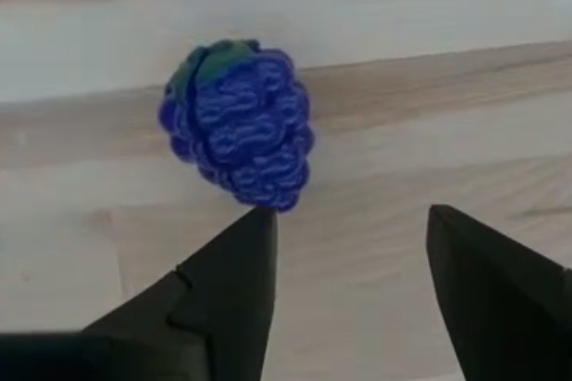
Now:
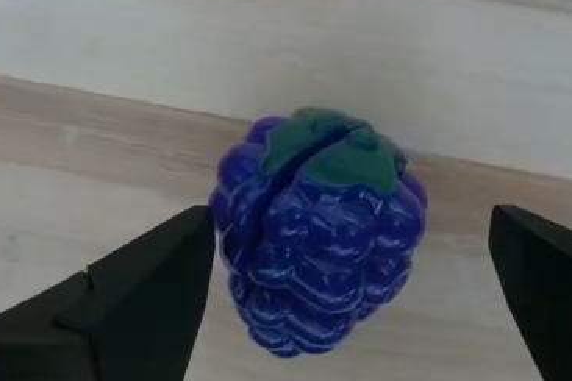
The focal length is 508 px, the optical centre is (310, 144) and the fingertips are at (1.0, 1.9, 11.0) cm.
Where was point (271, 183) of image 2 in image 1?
[187, 101]
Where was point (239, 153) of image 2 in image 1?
[165, 106]
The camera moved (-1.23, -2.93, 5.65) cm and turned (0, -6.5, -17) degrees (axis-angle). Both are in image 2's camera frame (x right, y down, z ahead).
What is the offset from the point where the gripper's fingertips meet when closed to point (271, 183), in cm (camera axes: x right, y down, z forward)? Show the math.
Match in image 1: (187, 101)
Lens distortion: small
Corrected for the turn = (187, 101) rotated by (0, 6.5, 17) degrees = (263, 77)
Parallax in y = 77 - 183 = -106 px
Pixels from centre = 77 - 144 = -67 px
Depth = (focal length × move down - pixels from centre × move ahead) / parallax = (508 × (-2.93) - (-67) × 5.65) / (-106) = (-1488.44 - (-378.55)) / (-106) = -1109.89 / (-106) = 10.5 cm
Right of the camera = (x - centre x) × depth / focal length = (271 - 310) × 10.5 / 508 = -0.8 cm
Down from the camera = (y - centre y) × depth / focal length = (183 - 144) × 10.5 / 508 = 0.8 cm
From the fingertips = (right, down, depth) - fingertips = (-0.8, 0.8, 10.5) - (1.0, 1.9, 11.0) = (-1.8, -1.1, -0.5) cm
Would the fingertips close on that exact spot? maybe
